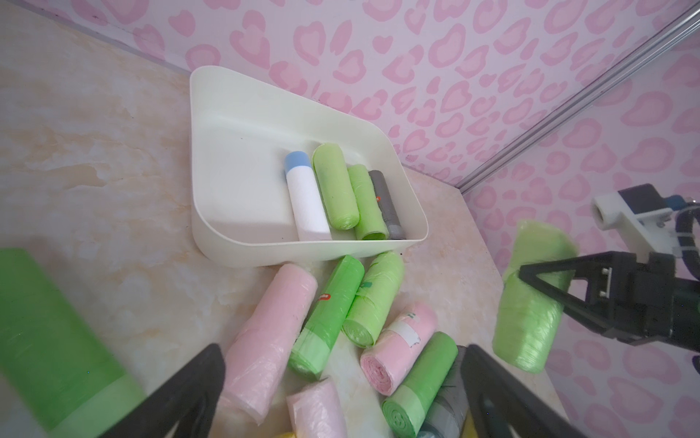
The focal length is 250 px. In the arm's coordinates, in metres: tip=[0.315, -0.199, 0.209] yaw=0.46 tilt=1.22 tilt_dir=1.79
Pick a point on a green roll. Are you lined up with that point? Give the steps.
Green roll: pixel (404, 408)
Where the gripper would land if lowered straight down: (236, 395)
Gap right in the picture ≈ 0.188 m
Gap up in the picture ≈ -0.003 m
Picture right, in the arm's axes = (cos(yaw), sin(yaw)) = (cos(0.46), sin(0.46)) = (0.896, 0.444)
Picture up, in the arm's axes = (-sin(yaw), cos(yaw)) = (-0.444, 0.896)
Move = gap right × picture right + gap up × picture up = 0.188 × (0.896, 0.444) + (-0.003) × (-0.444, 0.896) = (0.170, 0.081) m
Target = tip + move = (0.315, -0.199) + (0.170, 0.081) = (0.485, -0.118) m
Distance to move = √(0.170² + 0.081²) = 0.188 m
Lined up (within 0.02 m)? 0.188 ≥ 0.02, so no
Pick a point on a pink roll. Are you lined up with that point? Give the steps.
Pink roll: pixel (261, 349)
Where the gripper would land if lowered straight down: (236, 395)
Gap right in the picture ≈ 0.013 m
Gap up in the picture ≈ 0.034 m
Picture right, in the arm's axes = (cos(yaw), sin(yaw)) = (cos(0.46), sin(0.46)) = (0.896, 0.444)
Picture up, in the arm's axes = (-sin(yaw), cos(yaw)) = (-0.444, 0.896)
Move = gap right × picture right + gap up × picture up = 0.013 × (0.896, 0.444) + 0.034 × (-0.444, 0.896) = (-0.003, 0.036) m
Target = tip + move = (0.315, -0.199) + (-0.003, 0.036) = (0.312, -0.163) m
Distance to move = √((-0.003)² + 0.036²) = 0.036 m
Lined up (within 0.02 m)? 0.036 ≥ 0.02, so no
